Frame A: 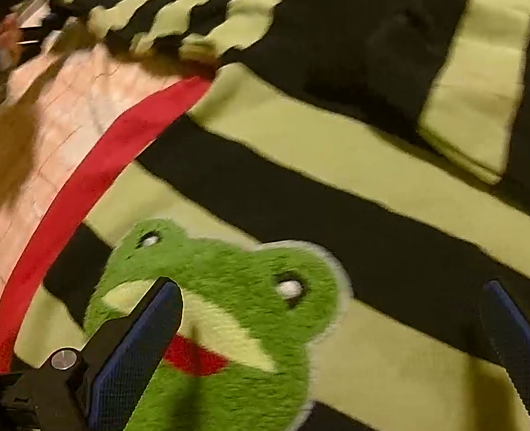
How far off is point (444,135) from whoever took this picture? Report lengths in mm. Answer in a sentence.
The range from the camera to point (444,135) is 151 mm.
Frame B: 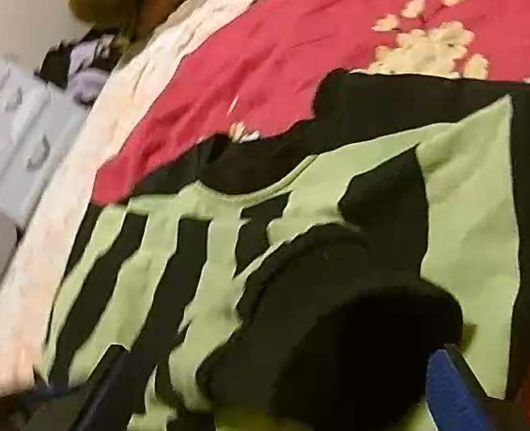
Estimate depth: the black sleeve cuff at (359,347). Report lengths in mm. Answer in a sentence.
The camera is separated from the black sleeve cuff at (359,347) by 144 mm.
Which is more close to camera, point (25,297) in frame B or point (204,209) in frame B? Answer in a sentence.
The nearer to the camera, of point (25,297) in frame B and point (204,209) in frame B, is point (204,209) in frame B.
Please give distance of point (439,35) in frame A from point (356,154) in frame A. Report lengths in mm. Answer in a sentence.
Measured point to point, point (439,35) in frame A and point (356,154) in frame A are 87 mm apart.
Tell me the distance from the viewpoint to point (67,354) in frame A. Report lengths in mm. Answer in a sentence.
The distance from the camera to point (67,354) in frame A comes out to 78 mm.
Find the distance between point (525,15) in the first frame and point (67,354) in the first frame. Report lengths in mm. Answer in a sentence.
The segment joining point (525,15) in the first frame and point (67,354) in the first frame has a length of 277 mm.
